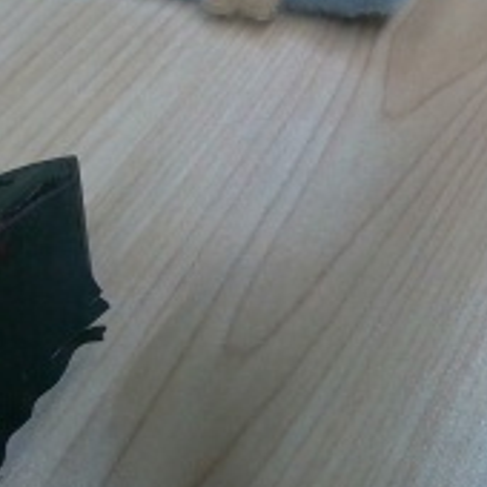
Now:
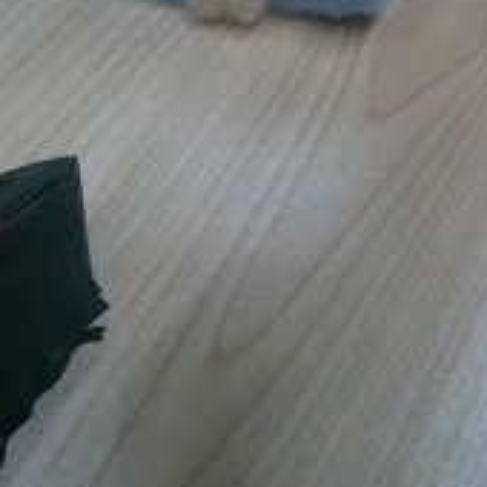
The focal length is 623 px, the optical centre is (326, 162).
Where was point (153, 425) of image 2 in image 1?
[165, 422]
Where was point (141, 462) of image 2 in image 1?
[153, 459]
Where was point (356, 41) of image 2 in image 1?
[370, 41]
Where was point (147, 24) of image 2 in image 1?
[160, 19]
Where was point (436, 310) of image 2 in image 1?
[449, 312]
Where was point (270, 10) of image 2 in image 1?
[284, 7]
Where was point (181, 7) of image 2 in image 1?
[194, 3]
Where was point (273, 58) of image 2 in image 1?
[286, 56]
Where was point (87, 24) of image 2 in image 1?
[99, 18]
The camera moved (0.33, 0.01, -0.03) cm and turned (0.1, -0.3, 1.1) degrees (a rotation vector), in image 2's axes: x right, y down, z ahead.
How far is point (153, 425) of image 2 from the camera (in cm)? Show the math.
Same point in image 1: (165, 422)
Lens distortion: small
Without the rotation = (165, 422) rotated by (-0.1, 0.3, -1.1) degrees = (173, 426)
Shift in x = 173 - 153 = 20 px
Pixels from centre = 173 - 326 = -153 px
Depth = (focal length · move right - pixels from centre · move ahead) / shift = (623 · 0.33 - (-153) · (-0.03)) / 20 = (205.59 - 4.59) / 20 = 201 / 20 = 10.1 cm
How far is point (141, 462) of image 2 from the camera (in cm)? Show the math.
Same point in image 1: (153, 459)
Lens distortion: small
Without the rotation = (153, 459) rotated by (-0.1, 0.3, -1.1) degrees = (162, 463)
Shift in x = 162 - 141 = 21 px
Pixels from centre = 162 - 326 = -164 px
Depth = (focal length · move right - pixels from centre · move ahead) / shift = (623 · 0.33 - (-164) · (-0.03)) / 21 = (205.59 - 4.92) / 21 = 200.67 / 21 = 9.6 cm
